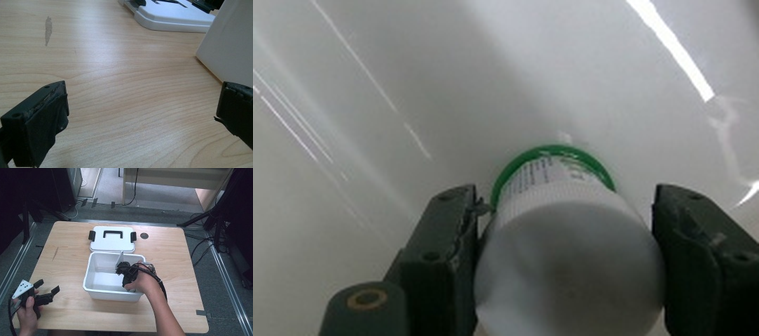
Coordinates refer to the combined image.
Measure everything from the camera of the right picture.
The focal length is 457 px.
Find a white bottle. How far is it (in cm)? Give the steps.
Position in the image: (562, 265)
Edges: (483, 244), (664, 282)
Span in the image = √((664 - 483)² + (282 - 244)²) = 185 px
Actual span ≈ 3.5 cm
Distance = focal length · actual span / span in the image = 457 · 3.5 / 185 = 8.6 cm
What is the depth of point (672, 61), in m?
0.132
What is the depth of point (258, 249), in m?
0.151
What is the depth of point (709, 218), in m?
0.085
